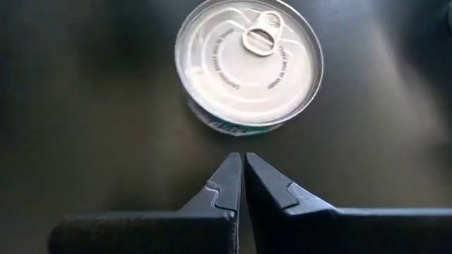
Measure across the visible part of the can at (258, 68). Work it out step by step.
True span ≈ 8.1 cm
Endpoints: (176, 68), (323, 68)
Span in pixels = 323 − 176 = 147 px
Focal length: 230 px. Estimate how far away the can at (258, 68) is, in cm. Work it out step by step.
Depth = focal length × true span ÷ span in pixels = 230 × 8.1 ÷ 147 = 12.7 cm
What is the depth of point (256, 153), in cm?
15.6
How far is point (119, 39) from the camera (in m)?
0.167
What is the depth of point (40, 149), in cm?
14.2
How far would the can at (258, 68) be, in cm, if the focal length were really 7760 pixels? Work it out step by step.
Depth = focal length × true span ÷ span in pixels = 7760 × 8.1 ÷ 147 = 427.6 cm
